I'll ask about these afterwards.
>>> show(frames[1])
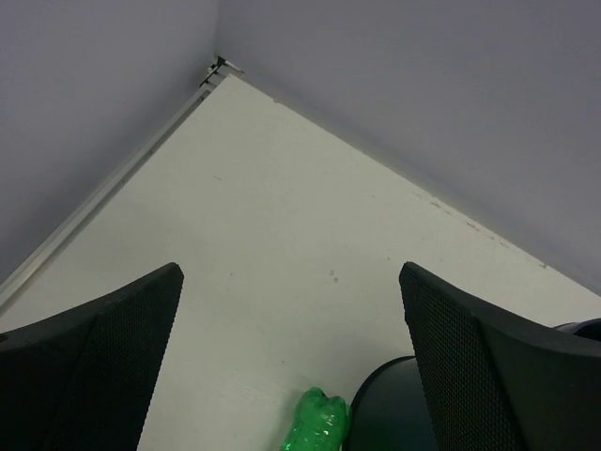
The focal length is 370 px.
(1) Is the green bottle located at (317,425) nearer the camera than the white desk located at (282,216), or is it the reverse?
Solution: the green bottle
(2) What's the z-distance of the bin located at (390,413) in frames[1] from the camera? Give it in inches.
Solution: 14.3 in
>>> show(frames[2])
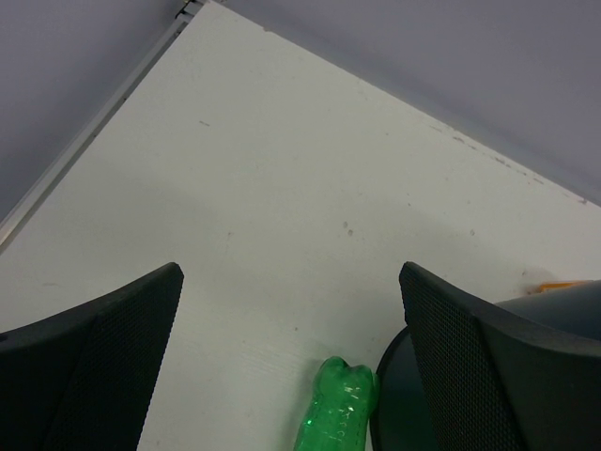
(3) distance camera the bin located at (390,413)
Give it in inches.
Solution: 13.5 in
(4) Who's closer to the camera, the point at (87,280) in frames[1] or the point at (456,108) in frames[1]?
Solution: the point at (87,280) in frames[1]
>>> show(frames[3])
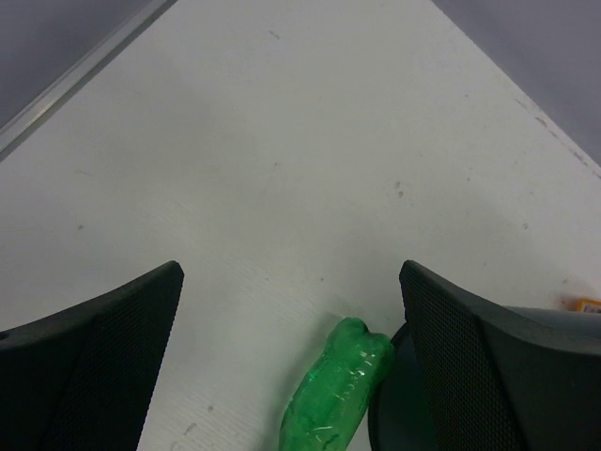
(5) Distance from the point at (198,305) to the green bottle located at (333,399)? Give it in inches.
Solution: 5.6 in
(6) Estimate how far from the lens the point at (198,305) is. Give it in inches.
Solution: 12.9 in
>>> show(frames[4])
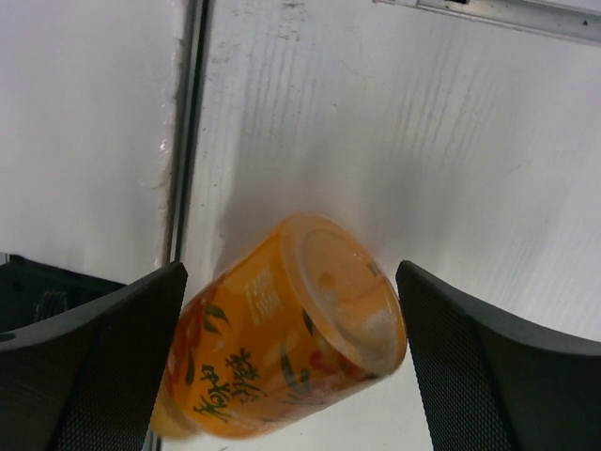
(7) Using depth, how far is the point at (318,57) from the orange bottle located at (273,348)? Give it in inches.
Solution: 4.4 in
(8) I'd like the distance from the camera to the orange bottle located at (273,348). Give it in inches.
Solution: 4.5 in
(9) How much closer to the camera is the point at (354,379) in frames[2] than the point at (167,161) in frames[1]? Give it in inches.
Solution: 6.9 in
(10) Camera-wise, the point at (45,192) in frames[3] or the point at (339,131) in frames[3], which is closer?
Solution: the point at (45,192) in frames[3]
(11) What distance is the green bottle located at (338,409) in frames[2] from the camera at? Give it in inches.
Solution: 12.6 in
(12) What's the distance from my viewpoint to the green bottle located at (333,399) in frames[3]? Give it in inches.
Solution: 12.0 in
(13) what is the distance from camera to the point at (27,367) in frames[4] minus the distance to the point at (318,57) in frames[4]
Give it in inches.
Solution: -2.8 in
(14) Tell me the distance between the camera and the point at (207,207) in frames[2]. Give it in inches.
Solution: 15.9 in
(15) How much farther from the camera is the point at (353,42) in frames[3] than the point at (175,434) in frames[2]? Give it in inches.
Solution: 3.8 in
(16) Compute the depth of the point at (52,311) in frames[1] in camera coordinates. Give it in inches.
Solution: 15.1 in
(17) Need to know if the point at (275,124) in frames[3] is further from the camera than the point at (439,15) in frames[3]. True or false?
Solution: false
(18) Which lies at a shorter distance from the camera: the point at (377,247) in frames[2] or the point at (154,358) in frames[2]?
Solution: the point at (154,358) in frames[2]
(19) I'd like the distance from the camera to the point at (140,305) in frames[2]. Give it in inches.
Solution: 4.7 in
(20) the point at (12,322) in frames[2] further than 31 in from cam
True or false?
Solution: false
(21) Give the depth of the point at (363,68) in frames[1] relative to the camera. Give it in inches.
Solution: 21.8 in
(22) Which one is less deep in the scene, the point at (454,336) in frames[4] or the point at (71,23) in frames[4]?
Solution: the point at (454,336) in frames[4]
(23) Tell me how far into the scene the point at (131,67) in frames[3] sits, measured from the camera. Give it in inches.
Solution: 13.4 in
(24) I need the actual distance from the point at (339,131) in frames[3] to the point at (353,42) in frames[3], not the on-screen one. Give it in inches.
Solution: 4.4 in
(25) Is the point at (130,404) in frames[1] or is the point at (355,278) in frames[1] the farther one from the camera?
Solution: the point at (355,278) in frames[1]
